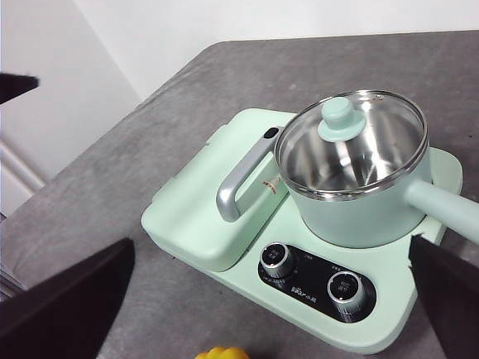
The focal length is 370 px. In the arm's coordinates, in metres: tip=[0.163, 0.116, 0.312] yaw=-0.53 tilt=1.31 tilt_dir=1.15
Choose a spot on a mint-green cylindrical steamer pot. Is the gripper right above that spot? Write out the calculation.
Mint-green cylindrical steamer pot: at (352, 154)
Where the gripper would land: below the image
Error right in the image ≈ 0.030 m
Error up in the image ≈ 0.226 m
Image right, in the arm's axes = (cos(yaw), sin(yaw)) = (cos(-0.53), sin(-0.53)) = (0.863, -0.506)
Image up, in the arm's axes = (-sin(yaw), cos(yaw)) = (0.506, 0.863)
Move = error right · image right + error up · image up = 0.030 · (0.863, -0.506) + 0.226 · (0.506, 0.863) = (0.140, 0.180) m
New position = tip + move = (0.163, 0.116) + (0.140, 0.180) = (0.303, 0.296) m
Distance to move = √(0.140² + 0.180²) = 0.228 m
Lined up (within 0.02 m)? 0.228 ≥ 0.02, so no
